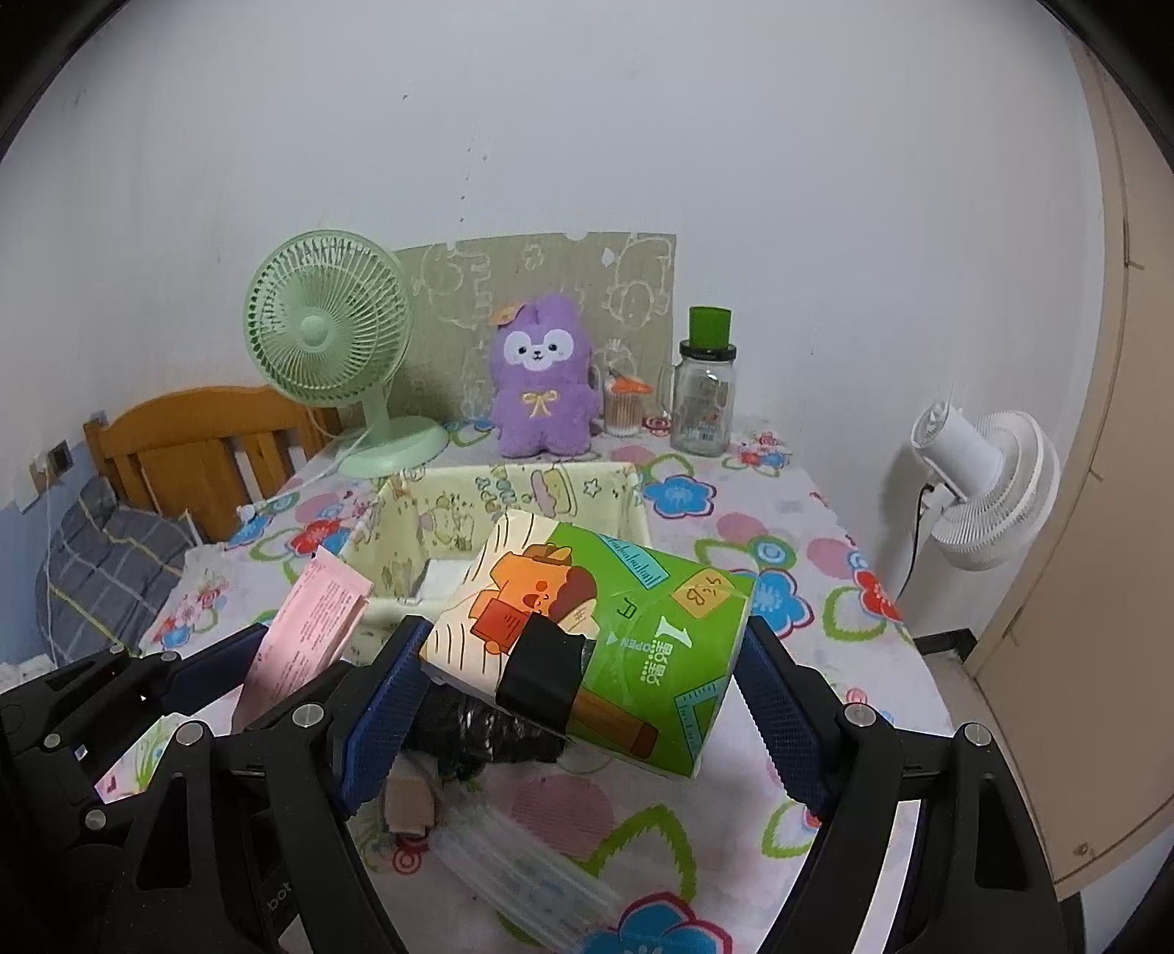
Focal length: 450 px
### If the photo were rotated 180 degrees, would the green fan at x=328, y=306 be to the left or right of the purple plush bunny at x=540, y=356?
right

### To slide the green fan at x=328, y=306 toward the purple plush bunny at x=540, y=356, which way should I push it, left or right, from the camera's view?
right

